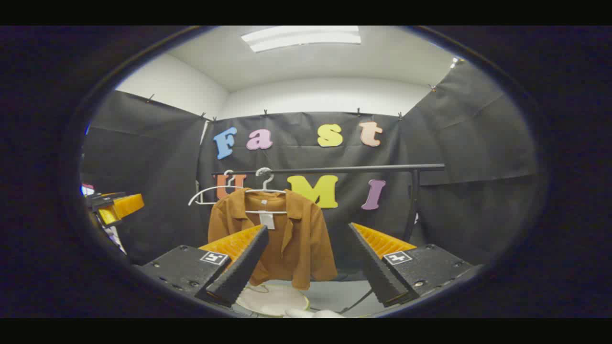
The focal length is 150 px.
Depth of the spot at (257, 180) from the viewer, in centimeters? Approx. 103.8 centimeters.
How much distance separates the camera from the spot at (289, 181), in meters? Approx. 1.005 meters.
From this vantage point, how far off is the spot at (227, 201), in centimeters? Approx. 42.5 centimeters.
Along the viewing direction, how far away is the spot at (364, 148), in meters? Approx. 0.913 meters.
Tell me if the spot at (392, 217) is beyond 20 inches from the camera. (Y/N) Y.
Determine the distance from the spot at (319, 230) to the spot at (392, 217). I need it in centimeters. Approx. 68.3 centimeters.
